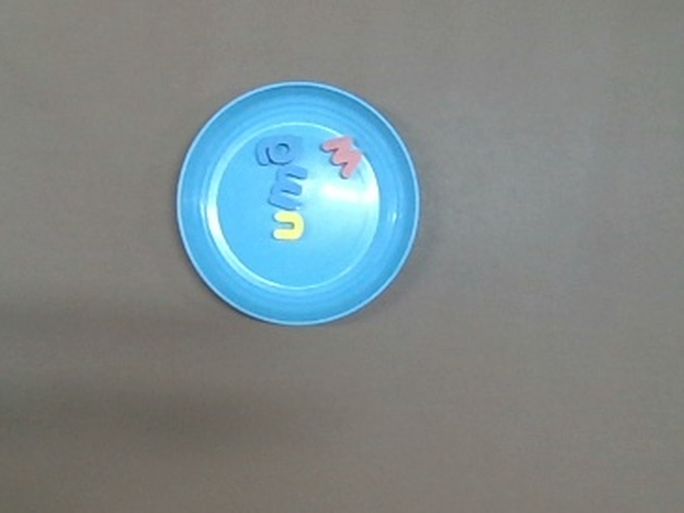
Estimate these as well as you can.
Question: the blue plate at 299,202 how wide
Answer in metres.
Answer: The blue plate at 299,202: about 0.197 m.

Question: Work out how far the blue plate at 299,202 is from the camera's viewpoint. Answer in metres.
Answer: About 0.606 m.

